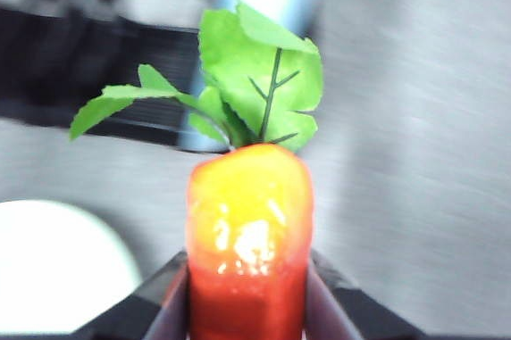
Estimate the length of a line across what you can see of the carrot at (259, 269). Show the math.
Actual span ≈ 3.0 cm
Opposite edges: (189, 269), (305, 269)
Span in the image = 305 − 189 = 116 px
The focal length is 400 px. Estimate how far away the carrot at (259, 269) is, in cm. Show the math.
Depth = focal length × actual span ÷ span in the image = 400 × 3.0 ÷ 116 = 10.3 cm
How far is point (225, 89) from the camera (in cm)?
12.6
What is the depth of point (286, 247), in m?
0.100
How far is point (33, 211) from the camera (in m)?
0.297
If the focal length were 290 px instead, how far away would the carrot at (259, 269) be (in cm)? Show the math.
Depth = focal length × actual span ÷ span in the image = 290 × 3.0 ÷ 116 = 7.5 cm
